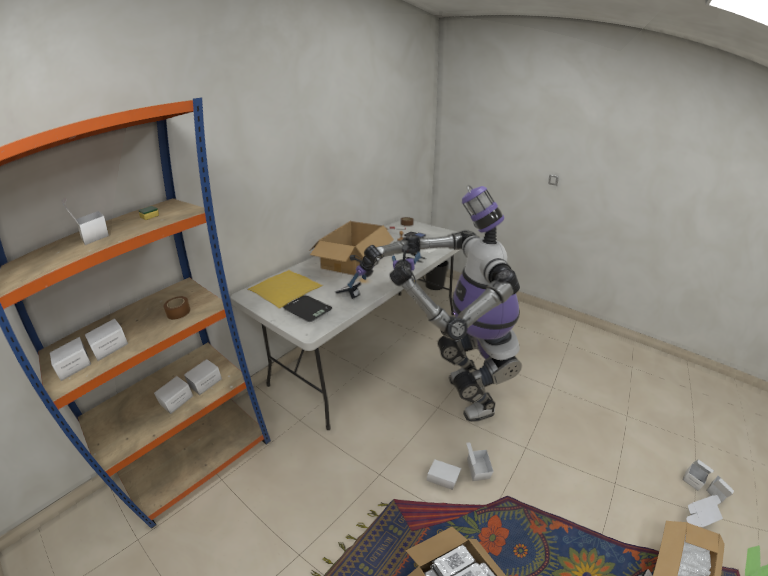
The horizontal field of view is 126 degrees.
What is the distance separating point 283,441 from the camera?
186.4 centimetres

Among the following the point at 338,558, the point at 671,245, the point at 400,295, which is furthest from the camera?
the point at 400,295

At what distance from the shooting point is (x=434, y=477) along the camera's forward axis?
1.62 metres

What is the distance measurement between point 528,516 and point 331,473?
107.1cm

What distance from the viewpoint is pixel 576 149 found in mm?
2449

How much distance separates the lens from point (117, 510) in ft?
4.10

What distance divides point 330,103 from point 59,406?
2188 mm

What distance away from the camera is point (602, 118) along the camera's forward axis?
7.226 ft

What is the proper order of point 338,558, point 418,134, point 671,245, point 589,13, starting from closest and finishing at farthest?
point 338,558
point 589,13
point 671,245
point 418,134

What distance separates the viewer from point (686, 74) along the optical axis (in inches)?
62.67

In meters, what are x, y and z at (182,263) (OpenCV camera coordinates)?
(-1.025, -0.125, 1.575)

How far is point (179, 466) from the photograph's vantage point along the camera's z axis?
1.51 metres

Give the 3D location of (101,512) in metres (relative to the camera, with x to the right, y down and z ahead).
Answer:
(-1.573, 1.250, 1.202)

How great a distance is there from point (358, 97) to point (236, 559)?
2.85m

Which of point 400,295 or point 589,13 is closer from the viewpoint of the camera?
point 589,13

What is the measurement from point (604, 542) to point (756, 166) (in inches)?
112.91

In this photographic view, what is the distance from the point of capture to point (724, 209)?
70.57 inches

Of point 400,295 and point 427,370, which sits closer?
point 427,370

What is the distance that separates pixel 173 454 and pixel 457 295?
1.83 meters

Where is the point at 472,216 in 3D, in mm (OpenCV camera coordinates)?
(425, -344, 1621)

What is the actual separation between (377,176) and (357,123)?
49.4 cm

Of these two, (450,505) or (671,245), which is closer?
(450,505)

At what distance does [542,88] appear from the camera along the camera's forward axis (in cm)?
239.7
